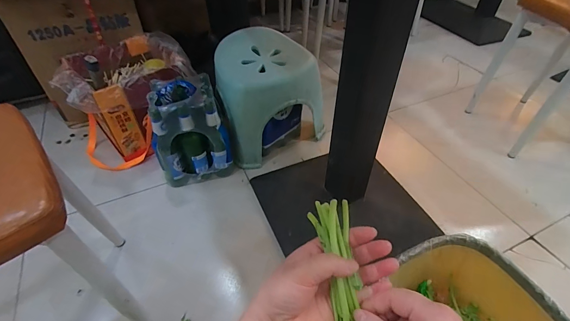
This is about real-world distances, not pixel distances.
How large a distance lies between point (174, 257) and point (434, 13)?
6.751ft

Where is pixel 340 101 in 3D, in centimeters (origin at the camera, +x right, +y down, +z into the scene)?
(11.5, -12.1, 62.7)

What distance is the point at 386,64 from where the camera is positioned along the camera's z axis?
1.776 ft

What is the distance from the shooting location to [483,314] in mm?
512

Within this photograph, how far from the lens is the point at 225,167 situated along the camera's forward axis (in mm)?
919

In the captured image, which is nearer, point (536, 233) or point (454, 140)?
point (536, 233)

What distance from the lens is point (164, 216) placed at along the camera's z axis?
2.674 ft

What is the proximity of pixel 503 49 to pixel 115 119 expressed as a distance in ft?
4.066

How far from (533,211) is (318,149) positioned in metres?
0.636

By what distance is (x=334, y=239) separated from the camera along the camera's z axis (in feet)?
0.982

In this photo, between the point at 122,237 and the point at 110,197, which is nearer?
the point at 122,237

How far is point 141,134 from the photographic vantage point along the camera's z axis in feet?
3.105

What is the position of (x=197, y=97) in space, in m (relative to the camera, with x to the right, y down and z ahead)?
(-0.236, -0.170, 0.824)

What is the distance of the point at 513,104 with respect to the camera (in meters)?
1.246

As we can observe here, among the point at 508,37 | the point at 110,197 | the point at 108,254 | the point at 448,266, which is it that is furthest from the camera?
the point at 508,37

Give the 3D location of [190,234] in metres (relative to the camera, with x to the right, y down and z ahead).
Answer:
(-0.240, 0.186, 0.770)

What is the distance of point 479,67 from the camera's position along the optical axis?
1.423 meters

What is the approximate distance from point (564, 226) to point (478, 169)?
26.4 centimetres

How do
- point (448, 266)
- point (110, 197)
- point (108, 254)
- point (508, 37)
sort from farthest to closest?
point (508, 37) → point (110, 197) → point (108, 254) → point (448, 266)

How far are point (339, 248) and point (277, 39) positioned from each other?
2.605 feet

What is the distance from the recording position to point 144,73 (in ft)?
2.838

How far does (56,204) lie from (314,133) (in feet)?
2.690

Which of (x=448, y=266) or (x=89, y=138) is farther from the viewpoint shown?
(x=89, y=138)
